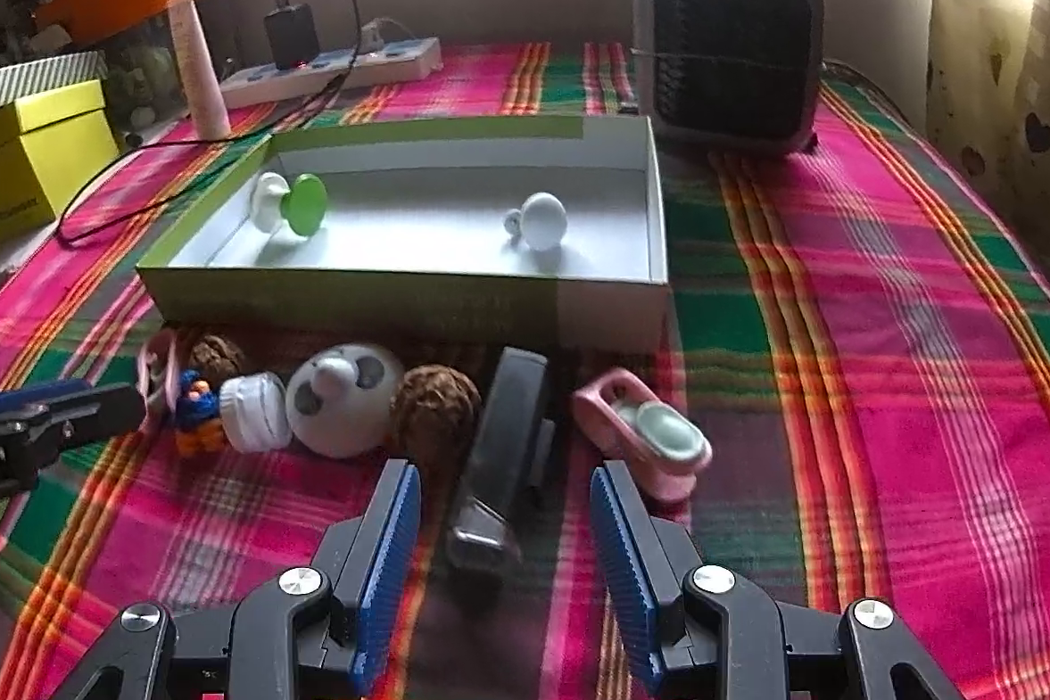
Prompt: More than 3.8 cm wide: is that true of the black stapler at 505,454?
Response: No.

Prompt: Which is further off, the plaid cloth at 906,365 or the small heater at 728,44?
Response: The small heater is the farther one.

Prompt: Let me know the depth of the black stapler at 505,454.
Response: 14.9 cm.

